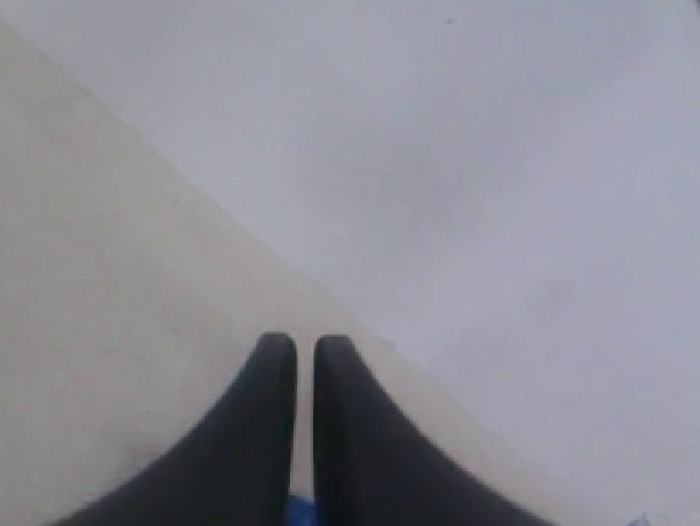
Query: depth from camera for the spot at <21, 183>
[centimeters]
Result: Around 47.8 centimeters.
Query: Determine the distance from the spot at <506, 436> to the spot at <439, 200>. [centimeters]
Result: Close to 32.7 centimeters.
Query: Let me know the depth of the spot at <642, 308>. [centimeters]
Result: Roughly 75.7 centimeters.
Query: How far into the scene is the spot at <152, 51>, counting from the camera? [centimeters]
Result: Approximately 61.2 centimeters.
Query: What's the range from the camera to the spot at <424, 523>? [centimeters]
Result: About 6.4 centimeters from the camera.
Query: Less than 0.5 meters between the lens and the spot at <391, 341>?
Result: No
